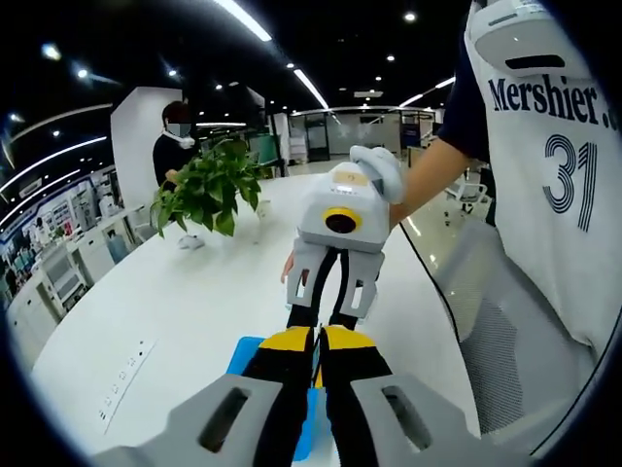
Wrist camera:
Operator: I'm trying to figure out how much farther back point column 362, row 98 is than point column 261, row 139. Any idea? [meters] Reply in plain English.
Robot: Looks like 3.47 m.
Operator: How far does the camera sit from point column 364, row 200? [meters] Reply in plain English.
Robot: Close to 0.14 m.
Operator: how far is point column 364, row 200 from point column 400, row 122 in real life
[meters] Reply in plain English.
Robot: Just about 6.68 m.
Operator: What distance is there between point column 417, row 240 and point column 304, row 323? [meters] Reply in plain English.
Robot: 2.18 m or so.
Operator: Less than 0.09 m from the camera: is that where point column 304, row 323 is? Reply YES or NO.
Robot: NO
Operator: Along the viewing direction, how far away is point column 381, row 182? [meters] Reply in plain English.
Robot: About 0.15 m from the camera.
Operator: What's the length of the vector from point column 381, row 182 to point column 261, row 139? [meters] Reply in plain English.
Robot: Around 1.74 m, point to point.
